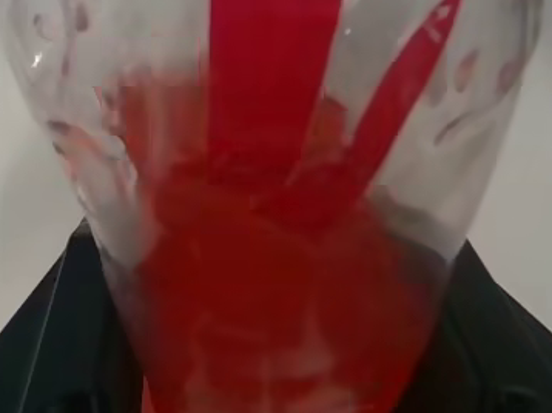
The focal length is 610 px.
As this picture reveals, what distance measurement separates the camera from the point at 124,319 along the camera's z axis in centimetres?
6.8

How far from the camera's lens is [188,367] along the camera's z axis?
6.5 centimetres

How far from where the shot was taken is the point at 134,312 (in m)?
0.07

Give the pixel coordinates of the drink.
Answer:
[270,359]

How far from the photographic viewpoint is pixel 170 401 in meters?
0.07
